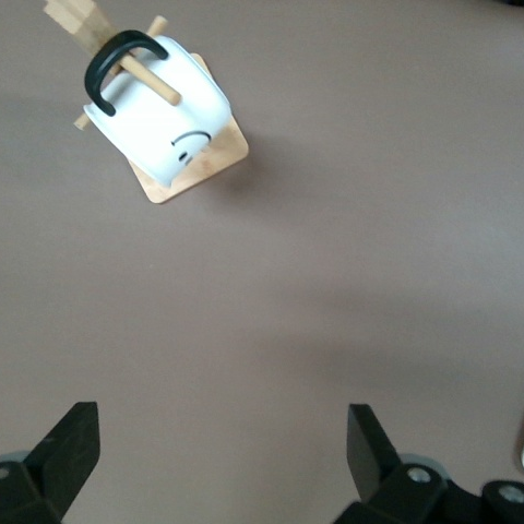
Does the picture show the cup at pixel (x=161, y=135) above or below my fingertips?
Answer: above
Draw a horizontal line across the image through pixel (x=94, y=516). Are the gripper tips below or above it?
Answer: above
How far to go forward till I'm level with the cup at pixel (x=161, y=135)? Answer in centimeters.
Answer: about 16.4cm
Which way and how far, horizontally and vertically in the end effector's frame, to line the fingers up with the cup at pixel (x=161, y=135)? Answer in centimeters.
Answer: left by 5.7cm and up by 14.6cm
